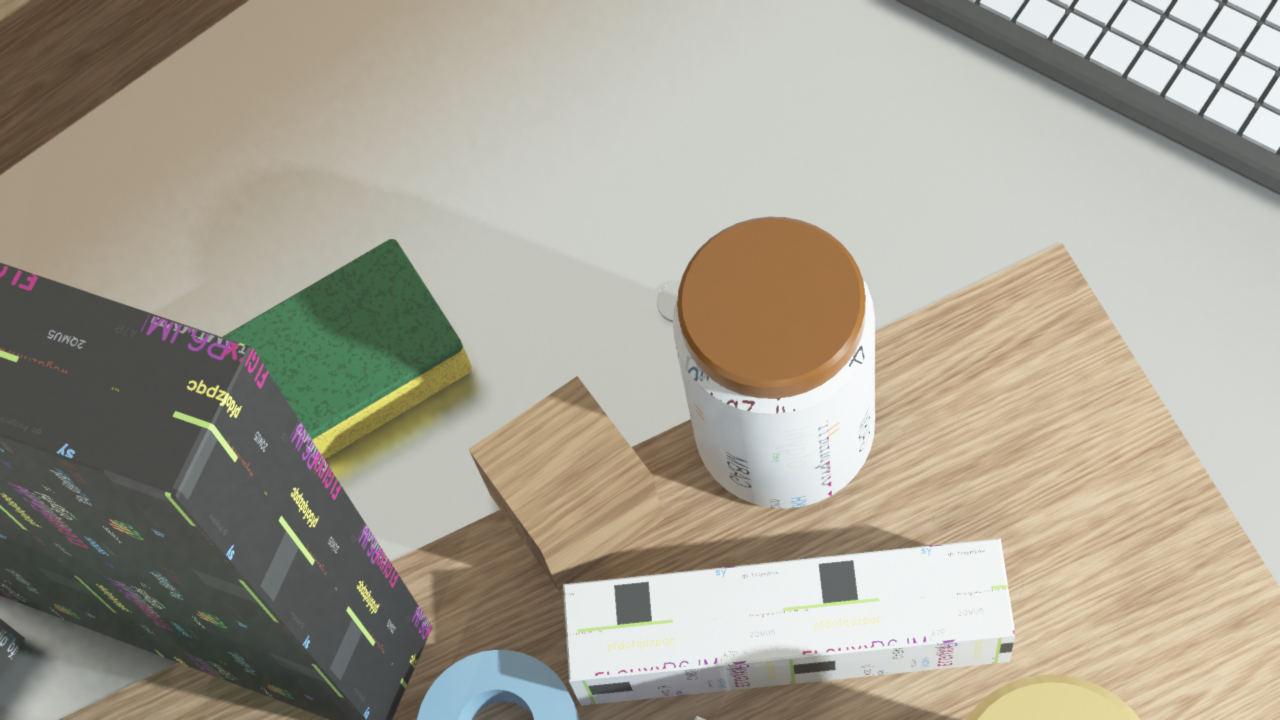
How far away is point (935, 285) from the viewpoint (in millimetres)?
968

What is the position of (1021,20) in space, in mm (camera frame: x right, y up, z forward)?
(174, 154, 998)

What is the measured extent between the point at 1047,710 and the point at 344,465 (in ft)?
1.115

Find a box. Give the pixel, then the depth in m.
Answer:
(788, 622), 0.872 m

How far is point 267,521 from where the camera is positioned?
71.3 cm

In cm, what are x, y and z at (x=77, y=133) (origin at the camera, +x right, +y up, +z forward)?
(-26.8, 10.8, 104.4)

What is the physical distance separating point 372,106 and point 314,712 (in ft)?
0.961

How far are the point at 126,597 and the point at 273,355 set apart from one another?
15.7 centimetres

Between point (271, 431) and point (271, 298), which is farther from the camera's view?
point (271, 298)

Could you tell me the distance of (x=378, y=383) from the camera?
3.093 feet

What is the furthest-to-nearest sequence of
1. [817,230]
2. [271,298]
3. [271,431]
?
[271,298] > [817,230] > [271,431]

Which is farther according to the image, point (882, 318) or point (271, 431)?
point (882, 318)

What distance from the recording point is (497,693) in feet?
2.949

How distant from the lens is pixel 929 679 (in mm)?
897

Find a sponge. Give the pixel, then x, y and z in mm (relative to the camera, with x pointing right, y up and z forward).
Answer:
(357, 347), at (-122, 5, 951)

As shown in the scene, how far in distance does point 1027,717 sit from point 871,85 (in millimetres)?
347

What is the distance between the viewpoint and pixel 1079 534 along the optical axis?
0.915 metres

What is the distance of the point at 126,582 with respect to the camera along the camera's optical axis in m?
0.801

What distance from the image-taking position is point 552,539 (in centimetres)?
87.9
